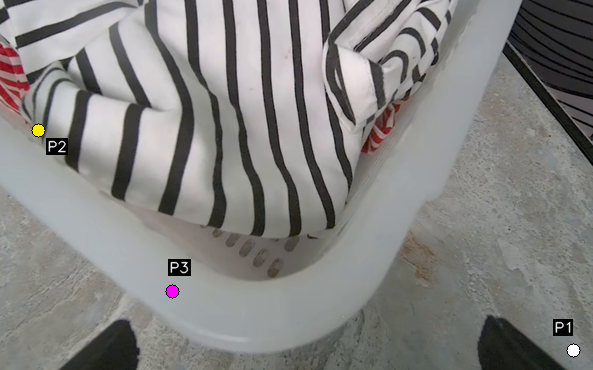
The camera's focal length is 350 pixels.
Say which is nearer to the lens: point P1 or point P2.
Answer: point P2
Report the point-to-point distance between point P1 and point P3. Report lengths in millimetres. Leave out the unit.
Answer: 194
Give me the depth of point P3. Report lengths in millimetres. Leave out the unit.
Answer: 83
